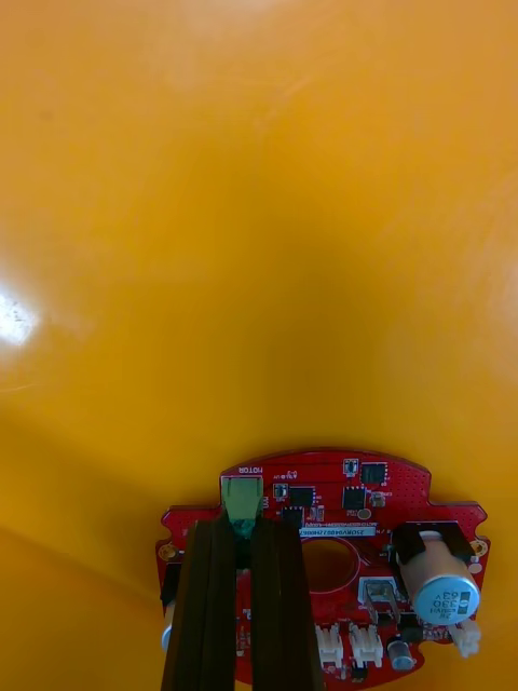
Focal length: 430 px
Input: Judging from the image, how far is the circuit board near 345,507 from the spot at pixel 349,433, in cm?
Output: Roughly 2.1 cm.
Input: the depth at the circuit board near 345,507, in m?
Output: Roughly 0.110 m.
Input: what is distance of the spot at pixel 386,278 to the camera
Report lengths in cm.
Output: Roughly 8.9 cm.
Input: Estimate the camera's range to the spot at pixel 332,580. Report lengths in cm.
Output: Roughly 11.7 cm.
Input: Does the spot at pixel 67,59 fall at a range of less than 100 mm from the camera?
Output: Yes.
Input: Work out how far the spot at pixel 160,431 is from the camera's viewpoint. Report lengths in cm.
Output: Roughly 10.4 cm.
